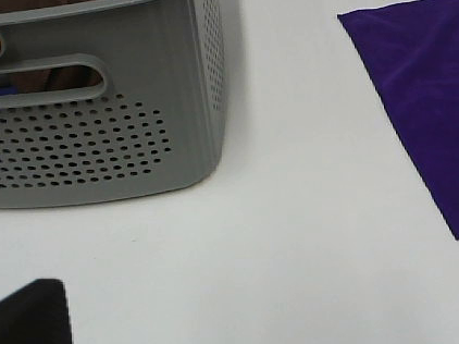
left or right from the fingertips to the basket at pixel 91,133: Left
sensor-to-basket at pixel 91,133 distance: 391 millimeters
